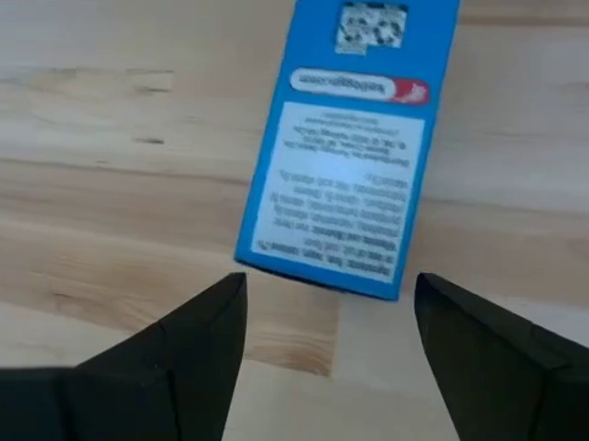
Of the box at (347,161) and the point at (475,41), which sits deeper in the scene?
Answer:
The point at (475,41).
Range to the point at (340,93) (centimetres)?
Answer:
Roughly 10.6 cm.
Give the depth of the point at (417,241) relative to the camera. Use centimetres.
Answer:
Roughly 16.7 cm.
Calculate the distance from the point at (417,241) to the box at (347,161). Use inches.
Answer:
Roughly 3.1 in.
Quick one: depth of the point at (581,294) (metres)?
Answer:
Roughly 0.150 m.
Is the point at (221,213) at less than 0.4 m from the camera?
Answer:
Yes.
